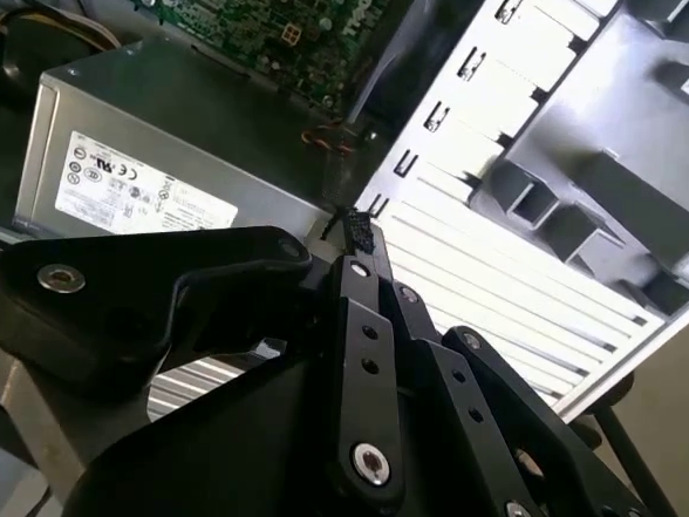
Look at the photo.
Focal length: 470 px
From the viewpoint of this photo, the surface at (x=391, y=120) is 19.9 cm away.
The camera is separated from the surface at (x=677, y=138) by 35.1 cm.
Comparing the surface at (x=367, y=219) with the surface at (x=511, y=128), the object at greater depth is the surface at (x=511, y=128).
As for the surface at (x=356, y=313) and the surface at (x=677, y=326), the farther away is the surface at (x=677, y=326).
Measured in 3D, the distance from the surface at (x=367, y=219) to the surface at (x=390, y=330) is 6.8 cm.
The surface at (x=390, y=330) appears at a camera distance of 9.8 cm.
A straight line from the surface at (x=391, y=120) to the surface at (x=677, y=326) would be 42.6 cm long.
